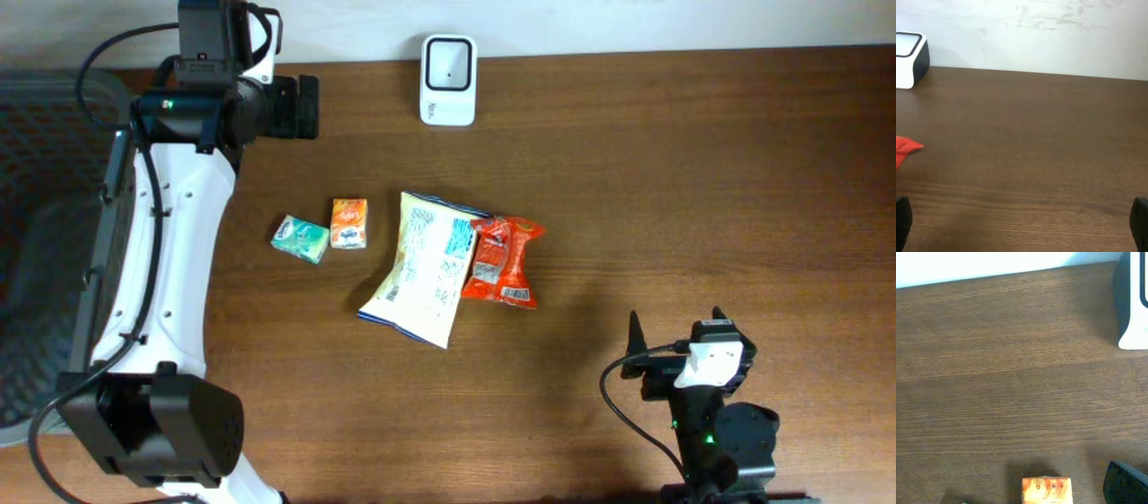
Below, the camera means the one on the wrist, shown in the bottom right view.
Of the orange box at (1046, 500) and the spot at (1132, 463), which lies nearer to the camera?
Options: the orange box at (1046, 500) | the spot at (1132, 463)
the orange box at (1046, 500)
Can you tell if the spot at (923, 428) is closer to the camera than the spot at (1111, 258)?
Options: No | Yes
Yes
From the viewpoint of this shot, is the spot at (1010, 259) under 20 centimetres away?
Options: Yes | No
No
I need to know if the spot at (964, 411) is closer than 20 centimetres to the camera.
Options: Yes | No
No
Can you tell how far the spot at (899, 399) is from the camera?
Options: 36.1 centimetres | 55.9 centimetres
36.1 centimetres
